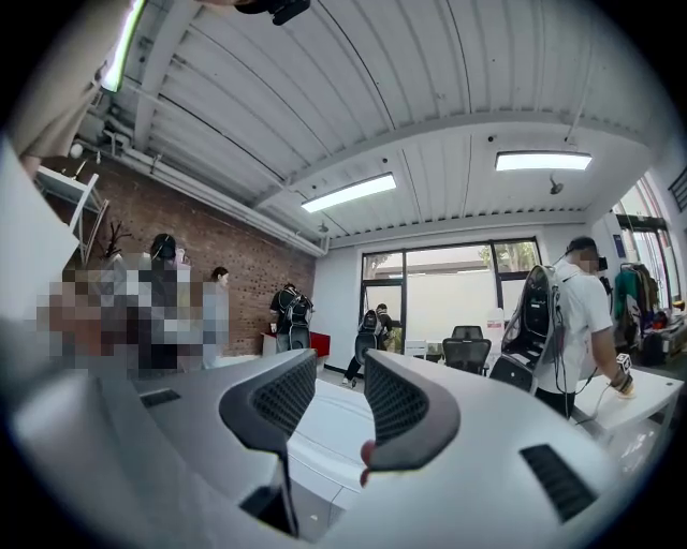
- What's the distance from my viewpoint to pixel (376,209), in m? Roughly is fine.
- Estimated at 2.60 metres.
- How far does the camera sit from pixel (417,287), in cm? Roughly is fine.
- Maybe 300 centimetres.
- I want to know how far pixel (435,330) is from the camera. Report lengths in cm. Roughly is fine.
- Roughly 264 centimetres from the viewpoint.
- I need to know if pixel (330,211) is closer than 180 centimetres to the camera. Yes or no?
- No
